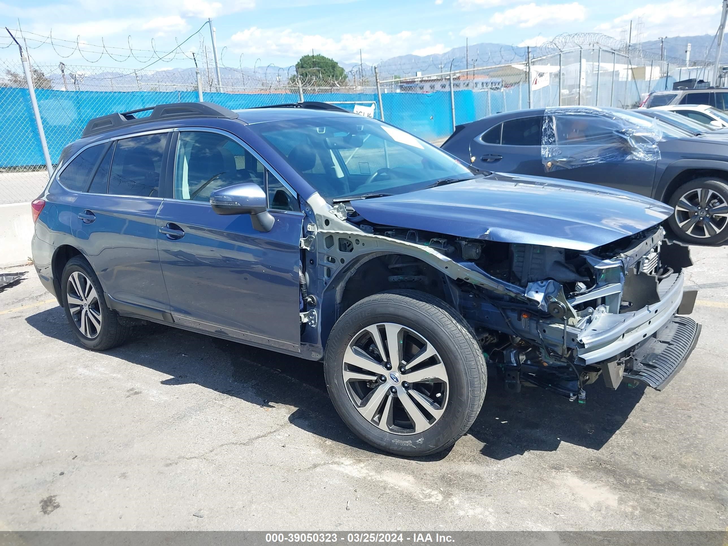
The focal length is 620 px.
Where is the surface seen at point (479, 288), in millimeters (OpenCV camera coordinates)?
(606, 82, 3225)

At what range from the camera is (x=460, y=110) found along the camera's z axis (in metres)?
22.7

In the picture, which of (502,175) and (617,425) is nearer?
(617,425)

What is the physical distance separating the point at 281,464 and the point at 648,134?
6.32 metres

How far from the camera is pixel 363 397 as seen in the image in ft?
11.4

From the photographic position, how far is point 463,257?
3191 millimetres

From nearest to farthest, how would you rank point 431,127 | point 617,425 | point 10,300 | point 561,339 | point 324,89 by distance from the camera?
point 561,339 → point 617,425 → point 10,300 → point 324,89 → point 431,127

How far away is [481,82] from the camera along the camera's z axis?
113 feet

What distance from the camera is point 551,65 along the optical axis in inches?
963

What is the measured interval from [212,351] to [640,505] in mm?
3431

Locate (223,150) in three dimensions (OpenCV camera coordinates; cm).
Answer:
(-92, -80, 404)

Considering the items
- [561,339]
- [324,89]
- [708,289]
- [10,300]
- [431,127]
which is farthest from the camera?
[431,127]

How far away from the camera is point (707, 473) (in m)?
3.04

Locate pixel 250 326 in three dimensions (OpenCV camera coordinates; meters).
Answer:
(-0.71, 0.34, 3.88)

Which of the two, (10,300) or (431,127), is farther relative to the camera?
(431,127)

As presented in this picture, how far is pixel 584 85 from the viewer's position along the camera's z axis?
71.3 feet

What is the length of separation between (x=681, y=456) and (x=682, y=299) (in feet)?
3.54

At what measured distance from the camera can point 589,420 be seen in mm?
3648

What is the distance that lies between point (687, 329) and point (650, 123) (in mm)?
4809

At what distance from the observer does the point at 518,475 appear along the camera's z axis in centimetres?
314

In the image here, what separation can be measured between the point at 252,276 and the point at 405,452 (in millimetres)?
1366

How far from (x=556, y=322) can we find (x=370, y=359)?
100 cm

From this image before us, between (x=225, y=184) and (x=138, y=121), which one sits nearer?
(x=225, y=184)
